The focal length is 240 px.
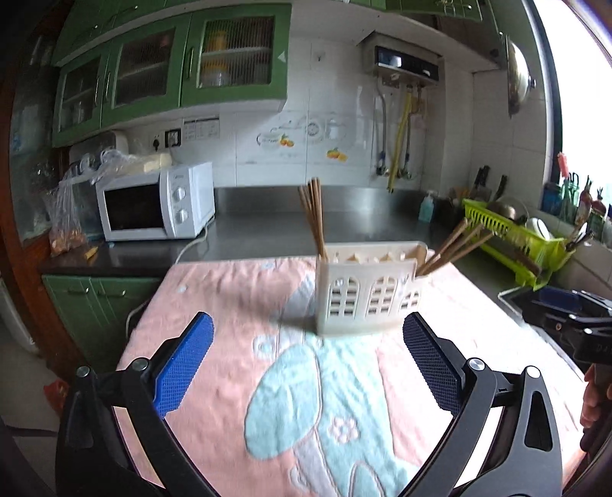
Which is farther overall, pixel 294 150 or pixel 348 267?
pixel 294 150

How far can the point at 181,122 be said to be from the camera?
876 mm

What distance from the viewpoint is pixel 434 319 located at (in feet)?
1.346

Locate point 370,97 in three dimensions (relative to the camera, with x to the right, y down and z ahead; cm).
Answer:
(30.6, -74.1, 97.2)

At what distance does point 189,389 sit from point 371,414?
249 mm

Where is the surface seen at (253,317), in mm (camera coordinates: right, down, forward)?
(-102, 129, 414)

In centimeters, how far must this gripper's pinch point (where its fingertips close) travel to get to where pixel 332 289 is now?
21.3

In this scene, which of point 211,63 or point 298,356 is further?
point 211,63

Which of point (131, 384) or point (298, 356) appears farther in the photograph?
point (298, 356)

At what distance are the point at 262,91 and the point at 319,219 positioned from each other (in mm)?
584

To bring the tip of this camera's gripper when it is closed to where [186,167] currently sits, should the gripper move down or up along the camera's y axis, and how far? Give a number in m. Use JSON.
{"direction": "up", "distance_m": 0.291}

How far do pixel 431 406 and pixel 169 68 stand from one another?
3.604 ft

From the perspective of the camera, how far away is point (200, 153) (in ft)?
3.156

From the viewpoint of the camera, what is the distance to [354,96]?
963 millimetres

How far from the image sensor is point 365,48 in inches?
32.07

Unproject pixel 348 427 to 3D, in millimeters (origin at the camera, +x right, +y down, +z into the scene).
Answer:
(49, 224, 228)

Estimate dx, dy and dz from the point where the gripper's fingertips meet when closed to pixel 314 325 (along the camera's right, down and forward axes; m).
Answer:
(0.012, 0.105, 0.272)

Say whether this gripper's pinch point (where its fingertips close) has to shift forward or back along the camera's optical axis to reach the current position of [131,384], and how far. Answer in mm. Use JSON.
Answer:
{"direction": "back", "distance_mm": 81}

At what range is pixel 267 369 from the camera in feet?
1.014

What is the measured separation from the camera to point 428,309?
44.1cm

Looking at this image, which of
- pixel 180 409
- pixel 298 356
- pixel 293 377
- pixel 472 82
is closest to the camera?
pixel 180 409

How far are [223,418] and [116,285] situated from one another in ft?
2.126

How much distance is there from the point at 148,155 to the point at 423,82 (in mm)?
1287

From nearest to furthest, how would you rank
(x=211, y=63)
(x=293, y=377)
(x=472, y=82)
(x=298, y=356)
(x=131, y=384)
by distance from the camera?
(x=131, y=384), (x=293, y=377), (x=298, y=356), (x=211, y=63), (x=472, y=82)

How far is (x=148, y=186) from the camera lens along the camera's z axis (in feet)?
2.137

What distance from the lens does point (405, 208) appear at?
4.027 feet

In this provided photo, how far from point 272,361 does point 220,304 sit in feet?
0.579
